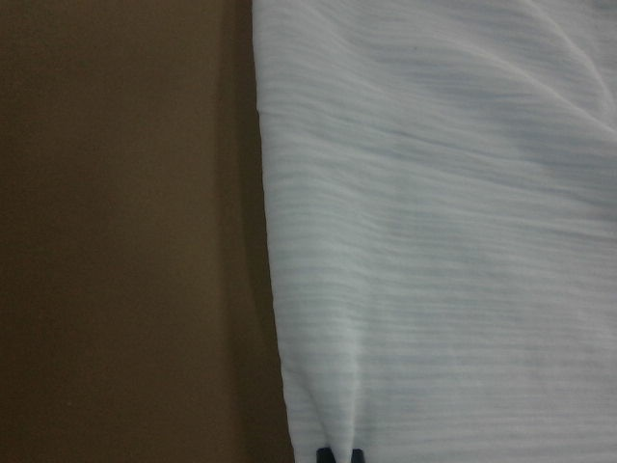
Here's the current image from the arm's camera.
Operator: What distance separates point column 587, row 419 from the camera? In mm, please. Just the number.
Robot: 184
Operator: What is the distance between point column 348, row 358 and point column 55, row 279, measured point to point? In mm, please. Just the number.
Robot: 109
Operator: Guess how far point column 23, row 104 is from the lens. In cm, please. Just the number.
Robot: 17.2
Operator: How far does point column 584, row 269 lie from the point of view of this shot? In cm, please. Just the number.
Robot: 20.1
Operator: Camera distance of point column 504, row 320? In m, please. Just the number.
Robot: 0.187
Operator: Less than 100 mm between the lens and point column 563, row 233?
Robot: No
